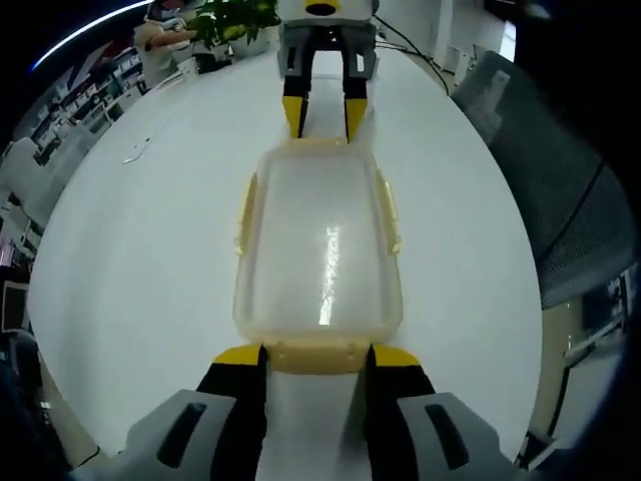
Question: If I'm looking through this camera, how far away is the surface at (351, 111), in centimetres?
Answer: ~17 centimetres

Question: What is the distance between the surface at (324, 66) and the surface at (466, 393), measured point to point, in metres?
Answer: ~0.58 metres

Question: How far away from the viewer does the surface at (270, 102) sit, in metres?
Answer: ~0.26 metres

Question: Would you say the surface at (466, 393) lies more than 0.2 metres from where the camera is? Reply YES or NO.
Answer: NO

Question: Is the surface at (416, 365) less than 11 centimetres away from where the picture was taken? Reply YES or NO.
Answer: YES

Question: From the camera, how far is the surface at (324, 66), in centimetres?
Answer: ~35 centimetres

